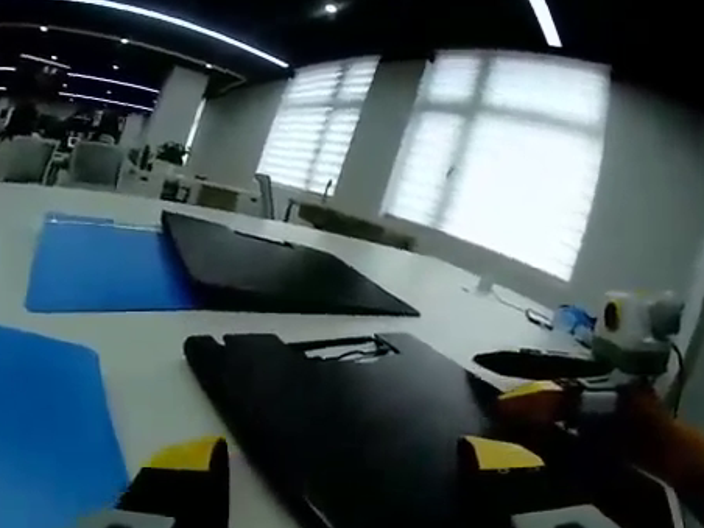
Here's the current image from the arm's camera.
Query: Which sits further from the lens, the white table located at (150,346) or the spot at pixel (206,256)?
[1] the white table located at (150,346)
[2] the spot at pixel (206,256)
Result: [2] the spot at pixel (206,256)
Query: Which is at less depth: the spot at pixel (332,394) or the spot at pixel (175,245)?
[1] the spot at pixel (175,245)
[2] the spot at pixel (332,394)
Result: [2] the spot at pixel (332,394)
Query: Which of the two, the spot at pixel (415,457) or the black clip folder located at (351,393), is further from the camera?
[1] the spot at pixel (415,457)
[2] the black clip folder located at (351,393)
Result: [2] the black clip folder located at (351,393)
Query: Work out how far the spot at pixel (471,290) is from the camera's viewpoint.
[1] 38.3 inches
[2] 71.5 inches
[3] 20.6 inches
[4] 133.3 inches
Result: [1] 38.3 inches
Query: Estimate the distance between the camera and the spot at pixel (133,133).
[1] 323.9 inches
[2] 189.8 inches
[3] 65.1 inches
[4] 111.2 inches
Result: [2] 189.8 inches
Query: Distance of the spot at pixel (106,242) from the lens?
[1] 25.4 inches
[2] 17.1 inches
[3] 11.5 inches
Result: [3] 11.5 inches
